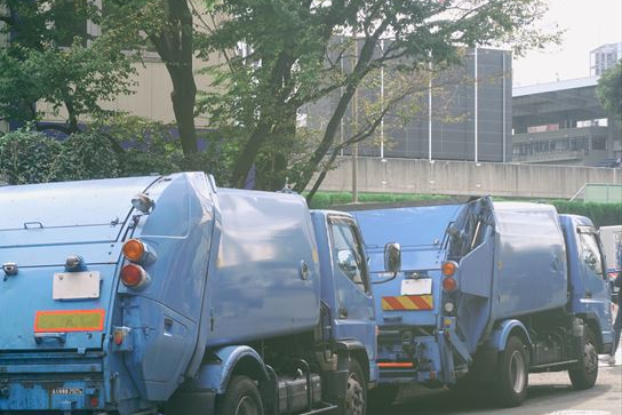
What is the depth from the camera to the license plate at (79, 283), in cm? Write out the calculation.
Opposite edges: (52, 286), (100, 284)
Actual size across the view ≈ 30.7 cm
Size in the image = sqrt((100 - 52)^2 + (286 - 284)^2) = 48 px
Focal length ≈ 1600 px
Depth = focal length * actual size / size in the image = 1600 * 30.7 / 48 = 1023.3 cm
